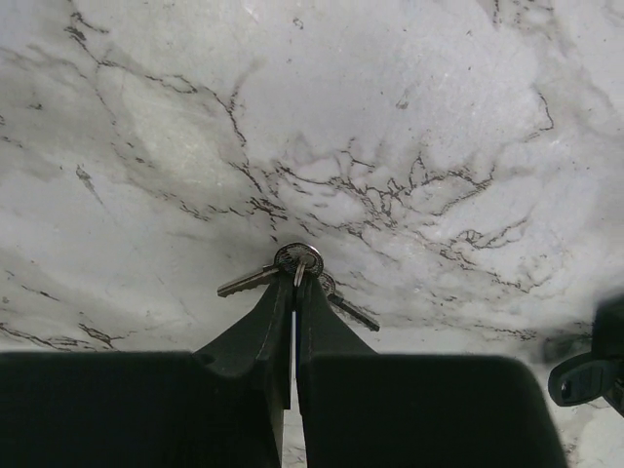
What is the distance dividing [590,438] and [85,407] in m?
0.265

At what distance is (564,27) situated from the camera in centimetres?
11.9

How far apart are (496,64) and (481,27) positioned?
0.50 inches

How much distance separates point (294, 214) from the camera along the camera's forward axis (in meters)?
0.141

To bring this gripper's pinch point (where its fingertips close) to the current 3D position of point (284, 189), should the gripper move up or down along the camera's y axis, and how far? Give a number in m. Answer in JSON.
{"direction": "up", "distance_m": 0.036}

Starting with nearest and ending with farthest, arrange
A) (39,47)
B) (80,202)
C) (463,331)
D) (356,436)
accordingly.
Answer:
(356,436), (39,47), (80,202), (463,331)

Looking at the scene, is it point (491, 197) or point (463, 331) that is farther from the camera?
point (463, 331)

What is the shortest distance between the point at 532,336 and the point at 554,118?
98 millimetres

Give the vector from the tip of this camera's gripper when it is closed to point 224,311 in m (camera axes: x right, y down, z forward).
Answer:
(-0.030, 0.011, 0.008)

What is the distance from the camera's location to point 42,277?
145 mm

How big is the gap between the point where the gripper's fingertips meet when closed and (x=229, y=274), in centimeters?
2.7

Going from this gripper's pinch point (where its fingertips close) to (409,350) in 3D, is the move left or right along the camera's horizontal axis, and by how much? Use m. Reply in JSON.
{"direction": "right", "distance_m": 0.050}

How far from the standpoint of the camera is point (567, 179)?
0.464 feet

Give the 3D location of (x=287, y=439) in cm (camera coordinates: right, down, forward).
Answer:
(-0.8, 5.6, 10.7)

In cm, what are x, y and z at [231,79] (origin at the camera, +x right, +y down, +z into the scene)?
(-2.6, -5.0, 12.0)

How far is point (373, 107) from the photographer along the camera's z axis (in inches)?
4.96

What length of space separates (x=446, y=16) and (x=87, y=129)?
0.119 m

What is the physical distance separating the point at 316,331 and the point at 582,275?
13.4 centimetres

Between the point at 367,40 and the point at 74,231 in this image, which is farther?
the point at 74,231

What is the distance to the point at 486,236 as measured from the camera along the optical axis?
0.150 meters

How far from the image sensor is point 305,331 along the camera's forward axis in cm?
9.1

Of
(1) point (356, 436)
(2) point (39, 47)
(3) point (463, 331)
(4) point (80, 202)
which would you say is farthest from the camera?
(3) point (463, 331)

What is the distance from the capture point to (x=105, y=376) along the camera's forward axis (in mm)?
33

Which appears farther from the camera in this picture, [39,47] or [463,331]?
[463,331]

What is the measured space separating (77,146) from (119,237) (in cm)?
3.4

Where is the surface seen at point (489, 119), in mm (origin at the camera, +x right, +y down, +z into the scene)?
(60, -41, 130)

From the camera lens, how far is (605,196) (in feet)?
0.477
